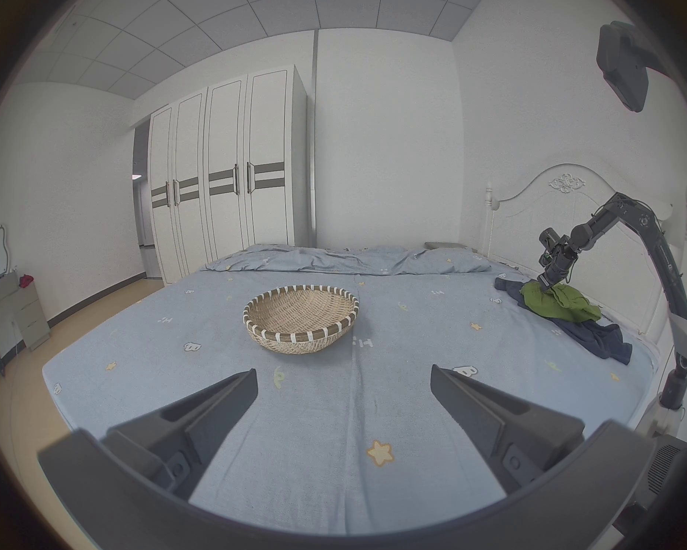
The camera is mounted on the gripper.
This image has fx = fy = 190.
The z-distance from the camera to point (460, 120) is 147 cm.
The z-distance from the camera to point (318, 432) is 22 cm.
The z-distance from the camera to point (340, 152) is 168 cm.
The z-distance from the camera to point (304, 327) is 48 cm.
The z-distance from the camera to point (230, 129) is 116 cm.
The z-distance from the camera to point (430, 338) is 43 cm.
